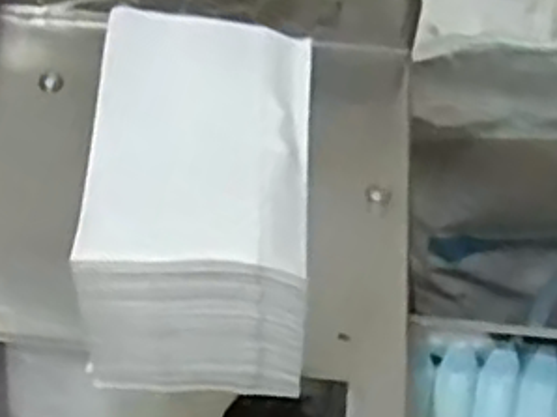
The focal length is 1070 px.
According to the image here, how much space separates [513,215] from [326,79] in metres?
0.50

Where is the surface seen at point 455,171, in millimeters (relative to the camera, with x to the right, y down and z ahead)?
(144, -30, 907)

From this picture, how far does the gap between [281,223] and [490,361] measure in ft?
0.45

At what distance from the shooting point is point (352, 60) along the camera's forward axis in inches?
18.68

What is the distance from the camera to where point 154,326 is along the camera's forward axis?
0.31 metres

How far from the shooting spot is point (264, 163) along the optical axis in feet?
1.04

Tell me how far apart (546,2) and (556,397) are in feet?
2.08

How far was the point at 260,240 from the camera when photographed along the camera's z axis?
29.4cm

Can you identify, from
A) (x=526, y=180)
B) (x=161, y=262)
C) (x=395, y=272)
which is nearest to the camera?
(x=161, y=262)

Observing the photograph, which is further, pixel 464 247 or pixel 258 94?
pixel 464 247

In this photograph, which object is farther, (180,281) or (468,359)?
(468,359)

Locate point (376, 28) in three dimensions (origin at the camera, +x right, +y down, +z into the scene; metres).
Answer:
(0.041, -0.075, 0.466)

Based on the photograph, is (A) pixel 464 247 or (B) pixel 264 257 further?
(A) pixel 464 247

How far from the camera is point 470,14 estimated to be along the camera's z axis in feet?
3.01

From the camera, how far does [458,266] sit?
0.98 m

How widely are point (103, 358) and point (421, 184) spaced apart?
0.63 metres

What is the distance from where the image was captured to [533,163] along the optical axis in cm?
89.0

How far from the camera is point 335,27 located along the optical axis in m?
0.47

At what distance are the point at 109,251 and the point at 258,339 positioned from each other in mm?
55

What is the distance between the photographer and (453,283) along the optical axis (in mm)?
993

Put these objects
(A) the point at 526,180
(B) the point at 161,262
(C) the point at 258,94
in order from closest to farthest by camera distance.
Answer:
(B) the point at 161,262 < (C) the point at 258,94 < (A) the point at 526,180

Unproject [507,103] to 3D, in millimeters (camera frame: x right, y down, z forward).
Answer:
(149, -67, 727)

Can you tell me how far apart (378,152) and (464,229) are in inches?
21.34
